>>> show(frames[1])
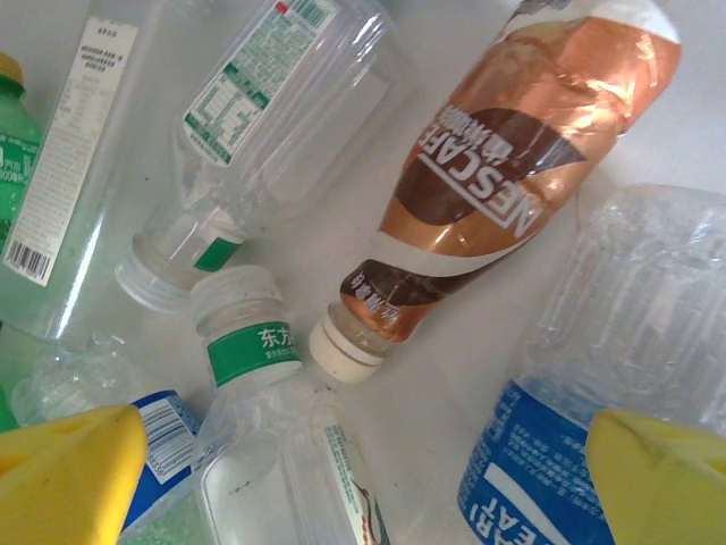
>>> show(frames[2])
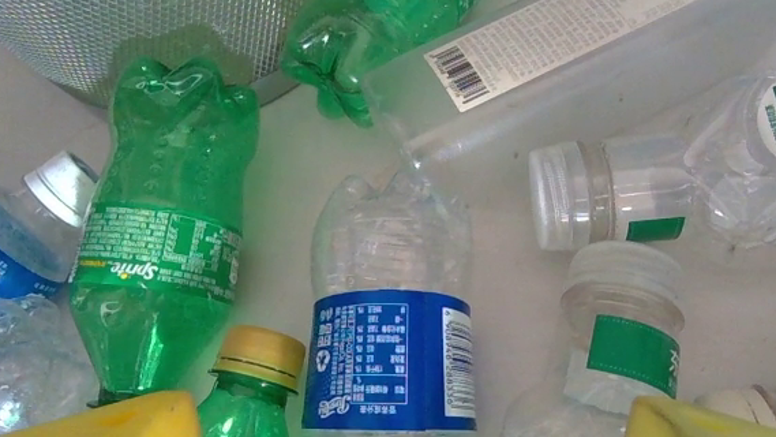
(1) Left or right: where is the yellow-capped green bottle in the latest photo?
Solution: Left
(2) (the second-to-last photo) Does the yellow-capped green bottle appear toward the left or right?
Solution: Left
